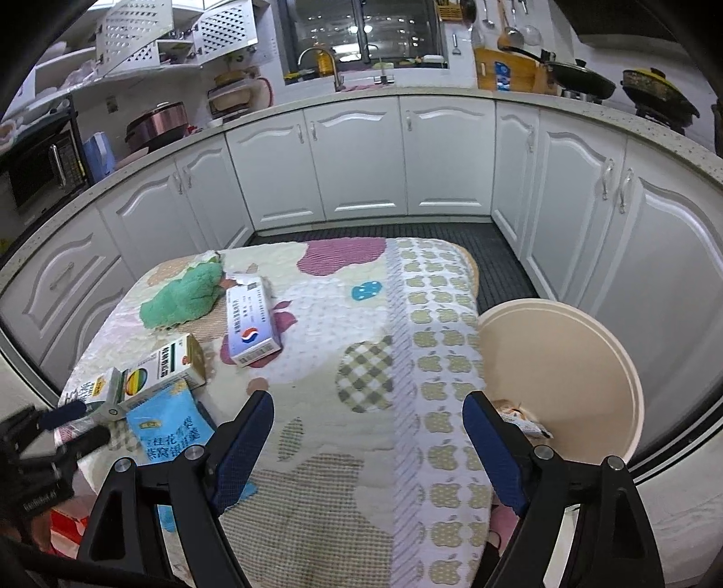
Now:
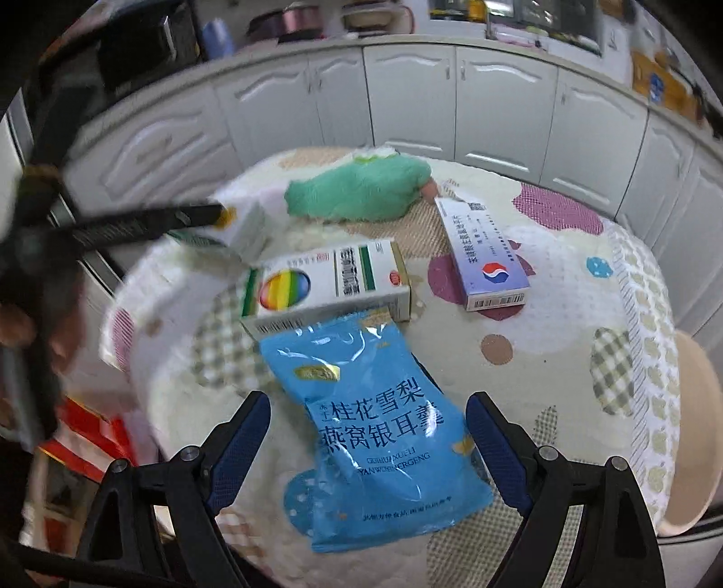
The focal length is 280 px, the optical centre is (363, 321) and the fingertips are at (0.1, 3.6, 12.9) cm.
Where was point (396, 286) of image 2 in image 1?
[185, 365]
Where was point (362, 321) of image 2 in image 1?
[171, 391]
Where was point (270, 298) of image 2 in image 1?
[130, 388]
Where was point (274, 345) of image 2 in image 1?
[132, 414]
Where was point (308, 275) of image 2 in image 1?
[146, 369]
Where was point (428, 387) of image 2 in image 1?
[197, 421]
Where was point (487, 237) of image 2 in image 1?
[252, 309]
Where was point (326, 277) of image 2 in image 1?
[154, 369]
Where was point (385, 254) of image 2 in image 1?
[183, 345]
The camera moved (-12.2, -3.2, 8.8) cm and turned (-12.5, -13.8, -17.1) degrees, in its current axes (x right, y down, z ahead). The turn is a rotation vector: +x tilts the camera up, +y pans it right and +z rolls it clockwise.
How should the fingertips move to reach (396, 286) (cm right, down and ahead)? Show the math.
Same point in image 1: (185, 365)
Lens distortion: too large to triangulate
Estimated depth ≈ 15.4 cm
Right of the camera = (x - centre x) · depth / focal length = (396 - 363) · 15.4 / 280 = 1.8 cm
Down from the camera = (y - centre y) · depth / focal length = (286 - 321) · 15.4 / 280 = -1.9 cm
Offset = (right, down, depth) - fingertips = (1.8, -1.9, 15.4) - (0.1, 3.6, 12.9) = (1.7, -5.5, 2.5) cm
Between the fingers? no
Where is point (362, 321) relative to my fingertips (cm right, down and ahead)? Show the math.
Same point in image 1: (171, 391)
Lens distortion: too large to triangulate
Estimated depth ≈ 15.2 cm
Right of the camera = (x - centre x) · depth / focal length = (362 - 363) · 15.2 / 280 = -0.1 cm
Down from the camera = (y - centre y) · depth / focal length = (321 - 321) · 15.2 / 280 = 0.0 cm
Offset = (right, down, depth) - fingertips = (-0.1, 0.0, 15.2) - (0.1, 3.6, 12.9) = (-0.2, -3.6, 2.3) cm
Between the fingers? no
